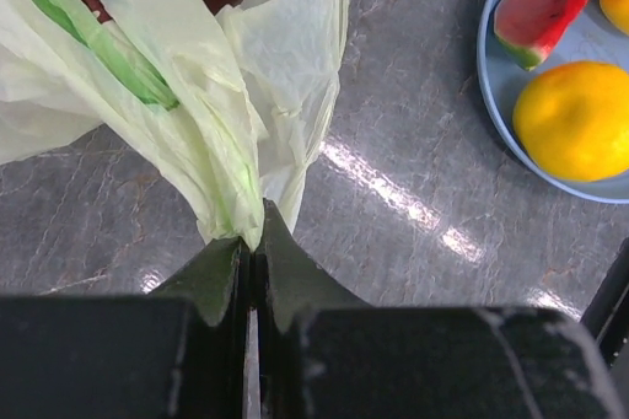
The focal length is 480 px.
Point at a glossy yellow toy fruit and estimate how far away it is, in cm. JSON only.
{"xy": [579, 118], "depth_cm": 27.8}
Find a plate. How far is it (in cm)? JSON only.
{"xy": [590, 38], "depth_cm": 34.7}
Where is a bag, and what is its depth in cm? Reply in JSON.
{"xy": [192, 112], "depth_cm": 11.7}
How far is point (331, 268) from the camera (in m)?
0.319
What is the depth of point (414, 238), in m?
0.328
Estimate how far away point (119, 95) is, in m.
0.119
